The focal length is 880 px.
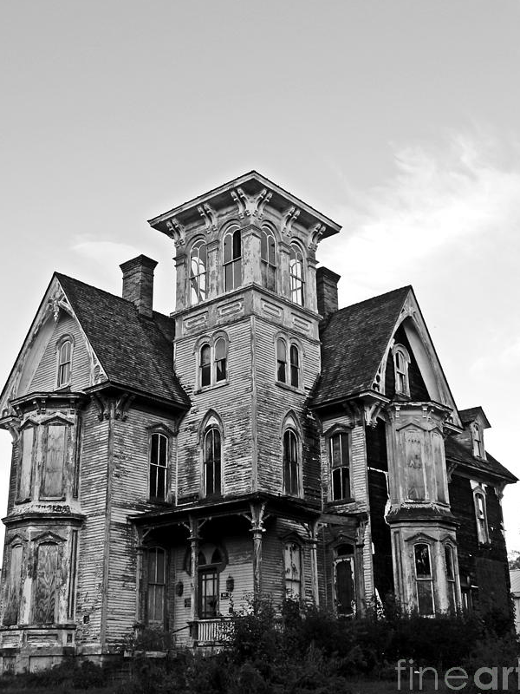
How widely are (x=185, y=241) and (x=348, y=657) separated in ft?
55.9

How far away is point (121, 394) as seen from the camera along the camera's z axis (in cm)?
2660

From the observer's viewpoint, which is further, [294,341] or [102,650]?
[294,341]

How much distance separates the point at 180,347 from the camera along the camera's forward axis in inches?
1180

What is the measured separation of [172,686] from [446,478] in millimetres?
15583

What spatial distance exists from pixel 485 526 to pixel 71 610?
54.6ft

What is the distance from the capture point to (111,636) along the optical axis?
79.7ft

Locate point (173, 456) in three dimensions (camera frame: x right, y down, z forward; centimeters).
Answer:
(-276, 351, 2808)

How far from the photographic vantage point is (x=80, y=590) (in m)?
25.2

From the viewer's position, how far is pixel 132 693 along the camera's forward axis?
16679 mm

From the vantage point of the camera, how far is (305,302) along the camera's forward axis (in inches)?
1206

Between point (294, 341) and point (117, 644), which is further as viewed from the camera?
point (294, 341)

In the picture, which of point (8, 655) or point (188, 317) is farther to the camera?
point (188, 317)

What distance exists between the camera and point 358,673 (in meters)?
21.2

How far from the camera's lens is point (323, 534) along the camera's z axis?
27007 millimetres

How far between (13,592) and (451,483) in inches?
633

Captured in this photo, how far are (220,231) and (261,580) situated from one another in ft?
39.1

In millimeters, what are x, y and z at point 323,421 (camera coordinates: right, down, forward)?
(2079, 2418, 28656)

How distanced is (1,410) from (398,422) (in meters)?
13.5

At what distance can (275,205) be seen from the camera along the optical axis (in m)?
30.2

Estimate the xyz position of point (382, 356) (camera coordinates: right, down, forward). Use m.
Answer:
(3.96, 0.29, 28.35)
